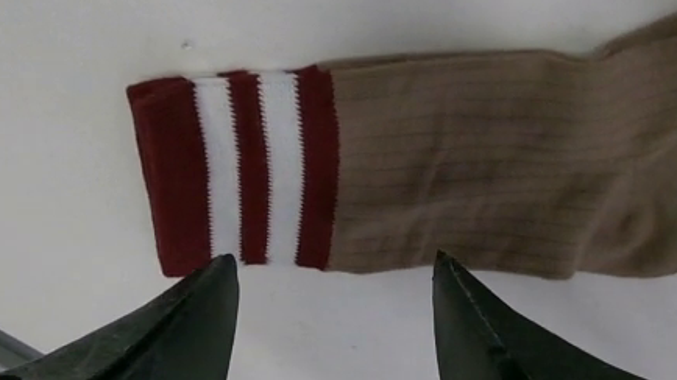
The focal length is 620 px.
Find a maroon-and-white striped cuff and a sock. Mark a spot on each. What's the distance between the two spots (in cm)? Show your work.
Maroon-and-white striped cuff: pixel (239, 145), depth ≈ 18.5 cm
Sock: pixel (613, 161), depth ≈ 19.7 cm
Offset in the image plane ≈ 11.8 cm
Depth offset = 19.7 - 18.5 = 1.2 cm
Straight-line distance = sqrt(offset in the image plane^2 + depth offset^2) = sqrt(11.8^2 + 1.2^2) = 11.9 cm
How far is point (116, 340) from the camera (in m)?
0.09
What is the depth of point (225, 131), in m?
0.18
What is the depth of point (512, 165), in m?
0.20
